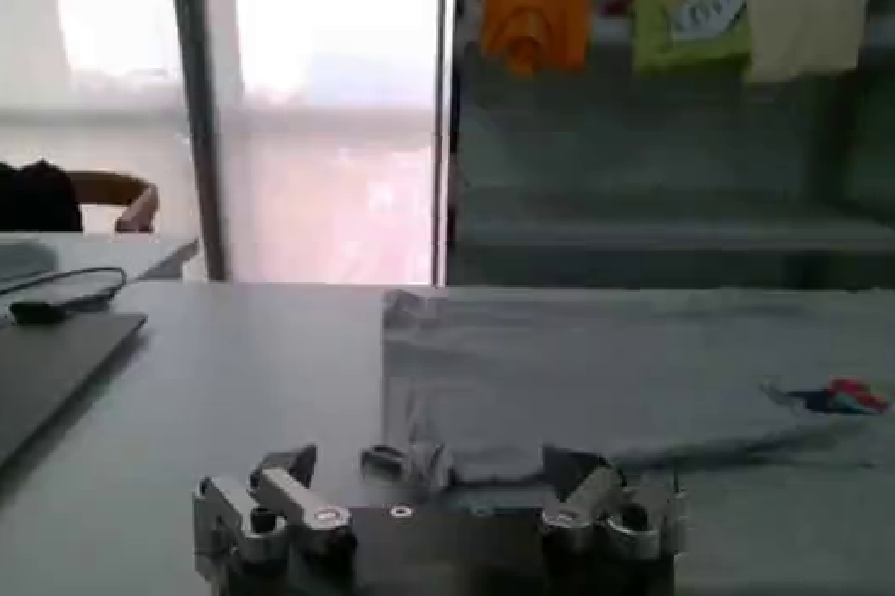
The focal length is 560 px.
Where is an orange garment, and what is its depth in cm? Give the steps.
Location: (534, 29)
Edges: (481, 38), (588, 38)
Size in pixels = 588 - 481 = 107 px
Real size ≈ 18.1 cm
Distance from the camera = focal length · real size / size in pixels = 560 · 18.1 / 107 = 94.7 cm
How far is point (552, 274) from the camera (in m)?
1.462
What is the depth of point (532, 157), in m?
1.391
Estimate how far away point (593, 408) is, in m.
0.350
